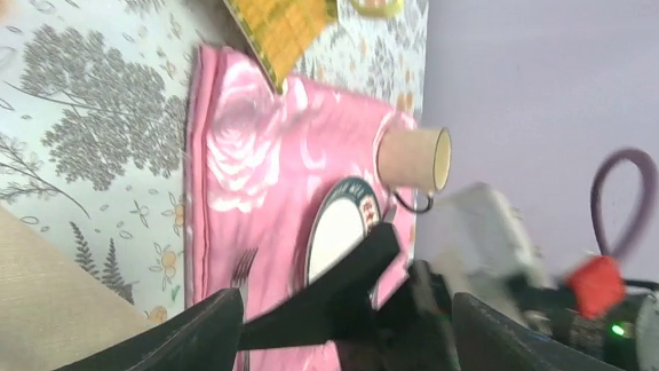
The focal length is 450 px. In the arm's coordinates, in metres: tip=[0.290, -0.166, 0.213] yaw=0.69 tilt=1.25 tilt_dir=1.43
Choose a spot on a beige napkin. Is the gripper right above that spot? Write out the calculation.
Beige napkin: pixel (56, 316)
Where the gripper would land: (33, 253)
Gap right in the image ~ -0.002 m
Gap up in the image ~ -0.029 m
Image right, in the arm's axes = (cos(yaw), sin(yaw)) = (cos(0.69), sin(0.69)) = (0.771, 0.637)
Image up, in the arm's axes = (-sin(yaw), cos(yaw)) = (-0.637, 0.771)
Move = gap right * image right + gap up * image up = -0.002 * (0.771, 0.637) + (-0.029) * (-0.637, 0.771) = (0.017, -0.024) m
Goal = tip + move = (0.290, -0.166) + (0.017, -0.024) = (0.307, -0.190) m
Length of the move = sqrt(0.017**2 + (-0.024)**2) = 0.029 m
Lined up (within 0.02 m)? 0.029 >= 0.02, so no
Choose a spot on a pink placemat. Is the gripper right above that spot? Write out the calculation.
Pink placemat: pixel (268, 152)
Where the gripper would land: (33, 253)
Gap right in the image ~ 0.222 m
Gap up in the image ~ 0.053 m
Image right, in the arm's axes = (cos(yaw), sin(yaw)) = (cos(0.69), sin(0.69)) = (0.771, 0.637)
Image up, in the arm's axes = (-sin(yaw), cos(yaw)) = (-0.637, 0.771)
Move = gap right * image right + gap up * image up = 0.222 * (0.771, 0.637) + 0.053 * (-0.637, 0.771) = (0.137, 0.182) m
Goal = tip + move = (0.290, -0.166) + (0.137, 0.182) = (0.427, 0.016) m
Length of the move = sqrt(0.137**2 + 0.182**2) = 0.228 m
Lined up (within 0.02 m)? 0.228 >= 0.02, so no
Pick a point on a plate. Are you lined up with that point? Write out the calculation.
Plate: pixel (349, 213)
Where the gripper would land: (33, 253)
Gap right in the image ~ 0.383 m
Gap up in the image ~ -0.020 m, ignoring height (the point only appears above the landing spot because of the viewpoint)
Image right, in the arm's axes = (cos(yaw), sin(yaw)) = (cos(0.69), sin(0.69)) = (0.771, 0.637)
Image up, in the arm's axes = (-sin(yaw), cos(yaw)) = (-0.637, 0.771)
Move = gap right * image right + gap up * image up = 0.383 * (0.771, 0.637) + (-0.020) * (-0.637, 0.771) = (0.308, 0.229) m
Goal = tip + move = (0.290, -0.166) + (0.308, 0.229) = (0.598, 0.063) m
Length of the move = sqrt(0.308**2 + 0.229**2) = 0.384 m
Lined up (within 0.02 m)? 0.384 >= 0.02, so no
